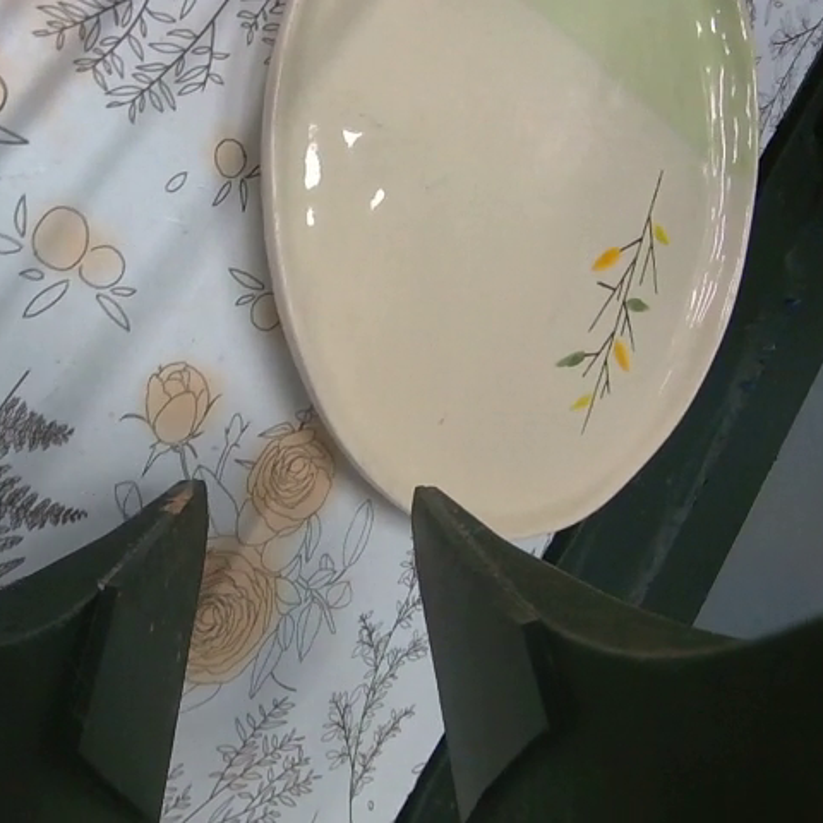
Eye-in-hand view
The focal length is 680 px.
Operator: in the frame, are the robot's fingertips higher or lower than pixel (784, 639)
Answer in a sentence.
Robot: In the frame, the robot's fingertips appear higher than pixel (784, 639).
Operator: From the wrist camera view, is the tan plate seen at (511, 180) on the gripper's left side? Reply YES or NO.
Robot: NO
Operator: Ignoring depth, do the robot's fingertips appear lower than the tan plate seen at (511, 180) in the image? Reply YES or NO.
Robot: YES.
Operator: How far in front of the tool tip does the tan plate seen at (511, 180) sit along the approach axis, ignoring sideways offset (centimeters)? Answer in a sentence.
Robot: The remaining forward travel before the fingers are even with the tan plate seen at (511, 180) is 10.3 centimeters.
